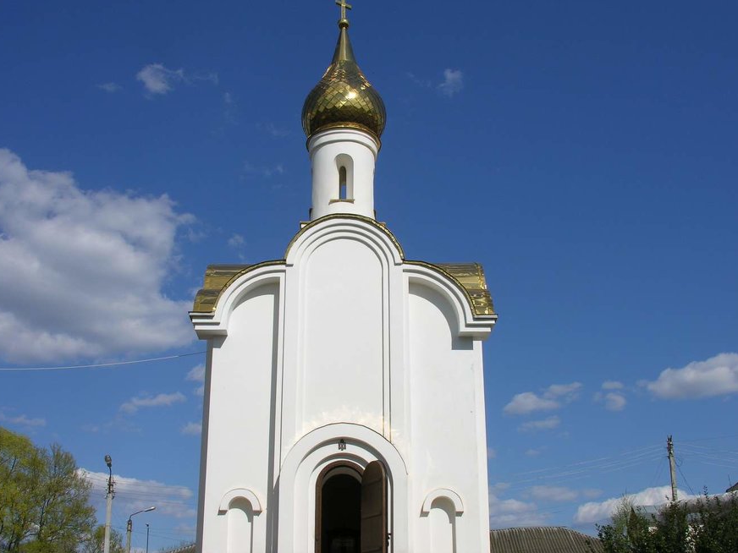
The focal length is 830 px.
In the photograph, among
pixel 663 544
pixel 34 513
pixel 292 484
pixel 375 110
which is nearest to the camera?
pixel 663 544

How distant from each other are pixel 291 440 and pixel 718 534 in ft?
23.0

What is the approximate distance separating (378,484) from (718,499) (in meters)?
5.23

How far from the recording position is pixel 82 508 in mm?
26644

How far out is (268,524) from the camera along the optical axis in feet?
44.9

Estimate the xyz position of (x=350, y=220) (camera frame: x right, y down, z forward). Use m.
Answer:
(-0.35, -1.06, 15.71)

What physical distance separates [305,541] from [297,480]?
977mm

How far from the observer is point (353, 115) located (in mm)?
17619

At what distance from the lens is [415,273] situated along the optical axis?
15.5 m

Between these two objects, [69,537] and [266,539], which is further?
[69,537]

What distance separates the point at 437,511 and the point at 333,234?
5378mm

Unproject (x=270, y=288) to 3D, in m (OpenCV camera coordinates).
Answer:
(-1.84, 0.23, 15.46)

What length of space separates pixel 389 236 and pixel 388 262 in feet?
1.72

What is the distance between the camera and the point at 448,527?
1388cm

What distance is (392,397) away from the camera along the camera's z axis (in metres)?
14.4

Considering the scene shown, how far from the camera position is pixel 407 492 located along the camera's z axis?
13.5m

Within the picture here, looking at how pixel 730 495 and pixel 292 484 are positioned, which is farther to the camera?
pixel 292 484

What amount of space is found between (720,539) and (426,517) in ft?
18.0

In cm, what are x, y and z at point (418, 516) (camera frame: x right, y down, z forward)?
(83, 400, 1381)

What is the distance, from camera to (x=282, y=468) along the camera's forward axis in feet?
44.4

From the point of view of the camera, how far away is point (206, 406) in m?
14.7

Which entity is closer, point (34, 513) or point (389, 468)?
point (389, 468)

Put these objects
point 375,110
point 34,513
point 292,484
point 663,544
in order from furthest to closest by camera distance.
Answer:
point 34,513, point 375,110, point 292,484, point 663,544
